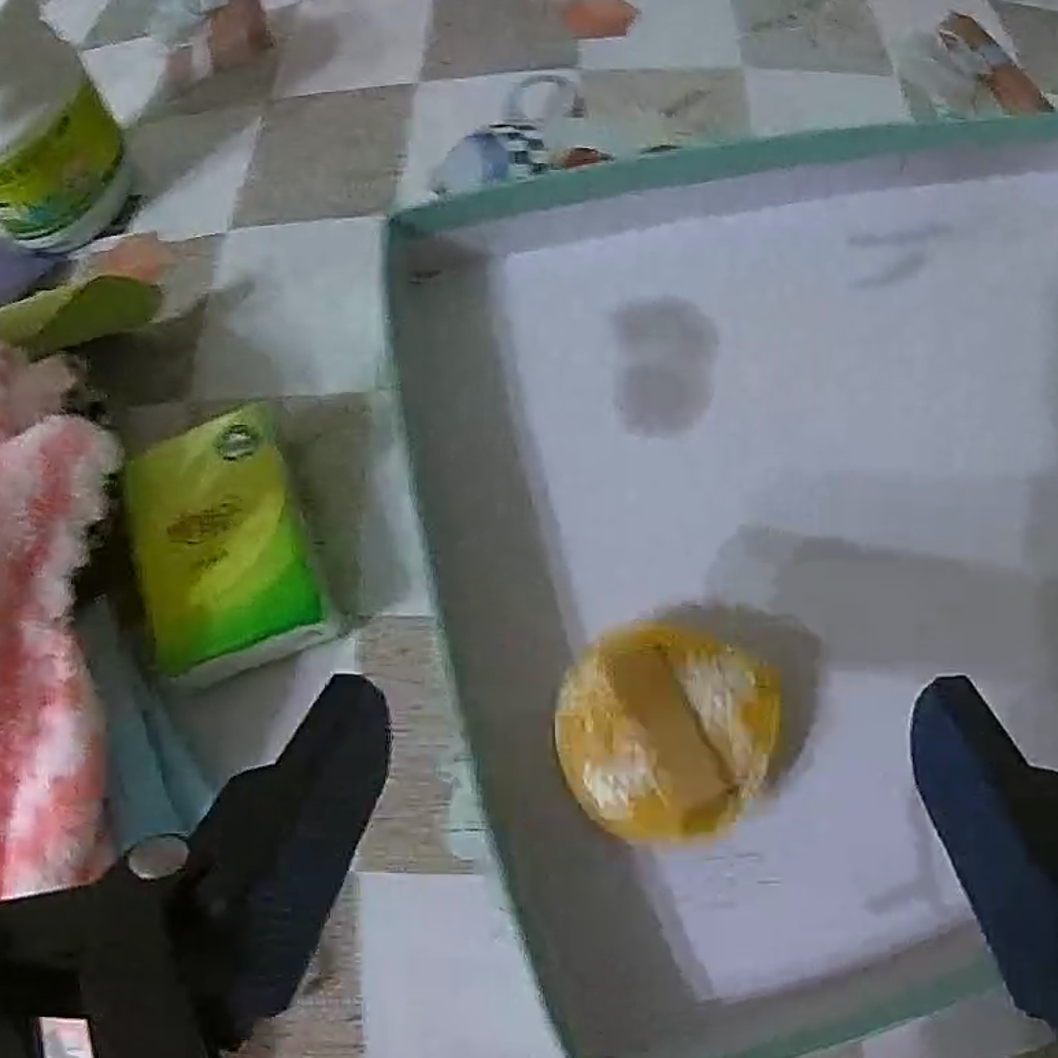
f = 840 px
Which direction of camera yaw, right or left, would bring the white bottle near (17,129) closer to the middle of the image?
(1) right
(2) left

(2) left

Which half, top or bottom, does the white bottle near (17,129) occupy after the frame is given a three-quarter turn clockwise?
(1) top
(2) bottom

(2) bottom

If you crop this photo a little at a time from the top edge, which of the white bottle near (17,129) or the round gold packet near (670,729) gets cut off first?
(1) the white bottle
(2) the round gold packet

(1) the white bottle

